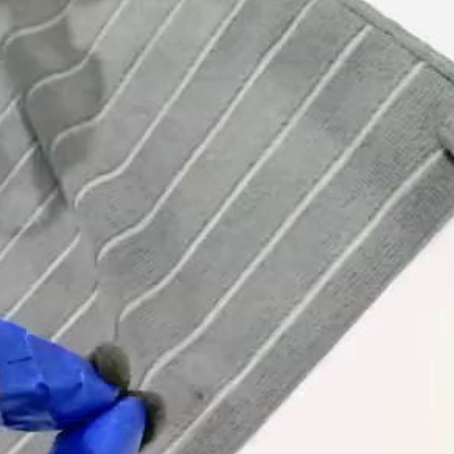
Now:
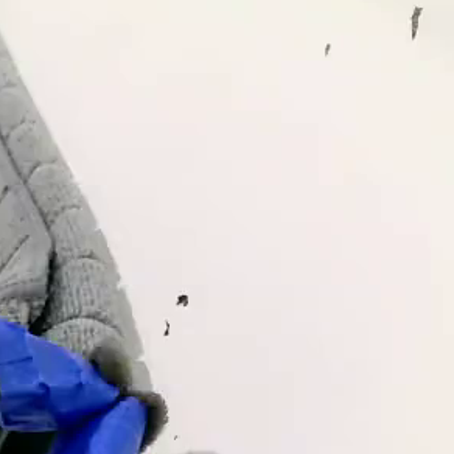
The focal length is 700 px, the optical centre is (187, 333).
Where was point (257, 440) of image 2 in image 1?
out of view
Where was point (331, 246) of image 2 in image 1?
[331, 360]
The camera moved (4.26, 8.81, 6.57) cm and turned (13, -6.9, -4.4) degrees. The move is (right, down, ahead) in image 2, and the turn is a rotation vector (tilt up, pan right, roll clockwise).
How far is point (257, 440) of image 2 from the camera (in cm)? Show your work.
In image 1: out of view, so can't triangulate
Estimated depth ≈ 15.4 cm
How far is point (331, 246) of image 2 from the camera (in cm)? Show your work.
In image 1: (331, 360)
Lens distortion: small
Corrected for the turn = (331, 360) rotated by (-13, 6.9, 4.4) degrees = (420, 542)
Parallax in y = 542 − 246 = 296 px
Pixels from centre = 542 − 333 = 209 px
Depth = (focal length × move down − pixels from centre × move ahead) / parallax = (700 × 8.81 − 209 × 6.57) / 296 = (6167 − 1373.13) / 296 = 4793.87 / 296 = 16.2 cm
